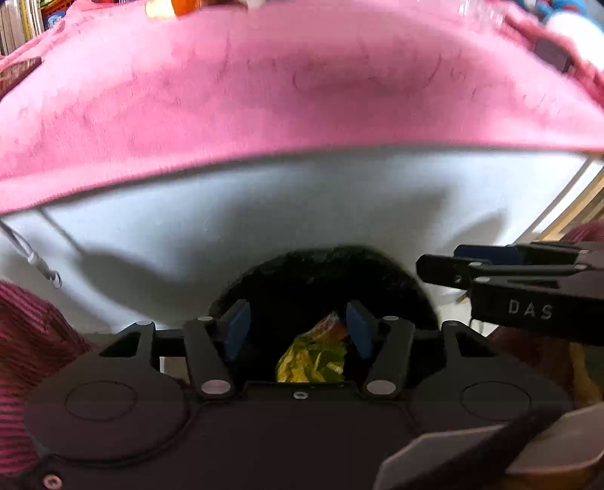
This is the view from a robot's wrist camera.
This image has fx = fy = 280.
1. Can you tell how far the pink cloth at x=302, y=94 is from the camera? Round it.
The distance between the camera and the pink cloth at x=302, y=94 comes out to 16 cm.
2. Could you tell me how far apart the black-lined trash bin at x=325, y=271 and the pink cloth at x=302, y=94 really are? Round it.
The Euclidean distance from the black-lined trash bin at x=325, y=271 to the pink cloth at x=302, y=94 measures 26 cm.
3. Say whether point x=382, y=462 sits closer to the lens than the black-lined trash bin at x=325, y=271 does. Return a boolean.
true
